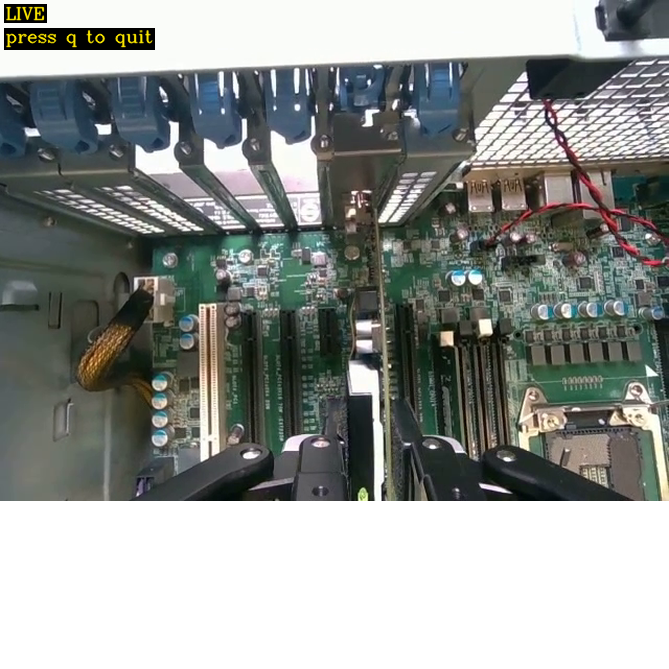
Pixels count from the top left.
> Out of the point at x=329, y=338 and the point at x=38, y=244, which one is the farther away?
the point at x=329, y=338
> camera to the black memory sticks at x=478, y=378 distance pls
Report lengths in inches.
8.6 inches
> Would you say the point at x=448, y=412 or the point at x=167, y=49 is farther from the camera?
the point at x=448, y=412
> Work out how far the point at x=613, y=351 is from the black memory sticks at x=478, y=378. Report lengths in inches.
2.9 inches
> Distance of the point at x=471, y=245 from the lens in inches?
8.9 inches
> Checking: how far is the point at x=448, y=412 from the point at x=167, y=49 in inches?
8.1 inches
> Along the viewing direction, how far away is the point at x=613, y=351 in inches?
8.6 inches
